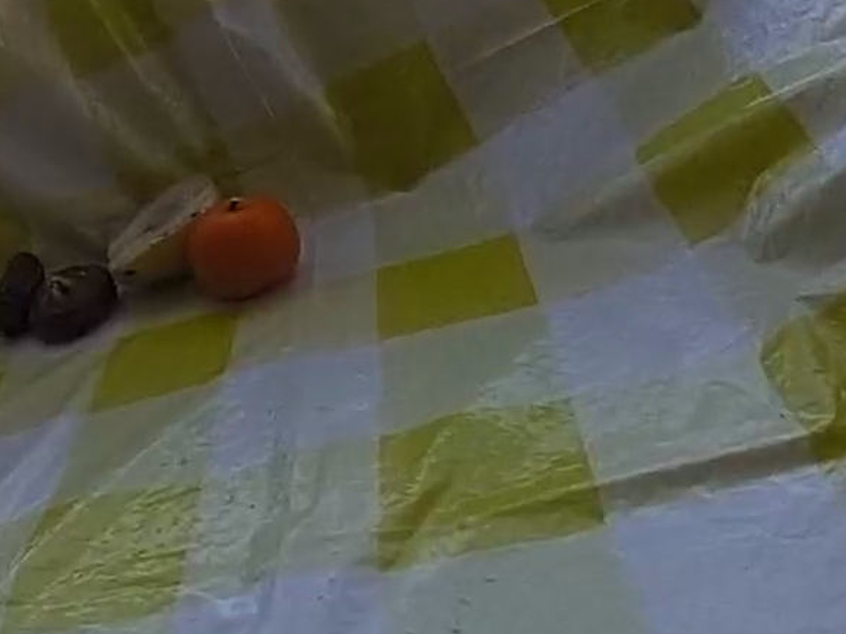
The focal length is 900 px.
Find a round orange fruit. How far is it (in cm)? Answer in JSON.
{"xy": [244, 244], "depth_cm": 35.1}
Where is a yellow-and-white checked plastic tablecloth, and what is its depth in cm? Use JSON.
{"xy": [471, 512], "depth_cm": 22.8}
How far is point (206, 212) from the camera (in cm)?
35.7
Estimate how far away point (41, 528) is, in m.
0.282
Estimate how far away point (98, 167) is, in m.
0.416
